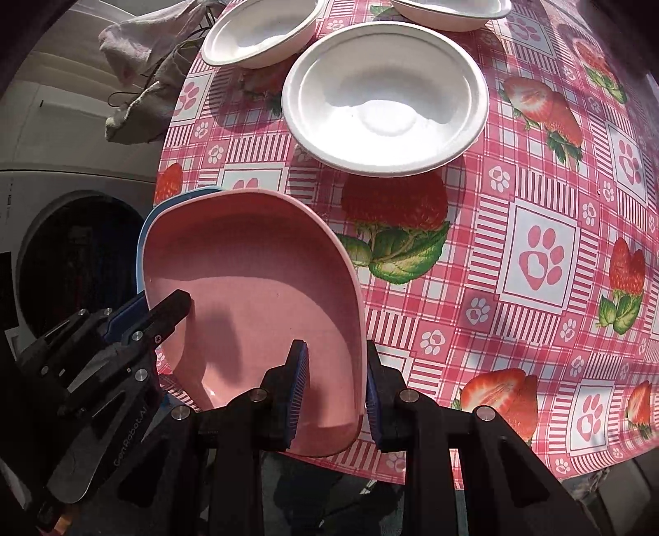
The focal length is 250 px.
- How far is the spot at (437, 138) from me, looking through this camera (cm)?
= 13.4
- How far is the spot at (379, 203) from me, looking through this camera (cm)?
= 15.4
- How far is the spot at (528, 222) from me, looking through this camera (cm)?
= 12.7
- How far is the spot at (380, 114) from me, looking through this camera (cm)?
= 14.4
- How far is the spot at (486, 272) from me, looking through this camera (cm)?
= 14.1
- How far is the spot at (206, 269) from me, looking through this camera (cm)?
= 13.3
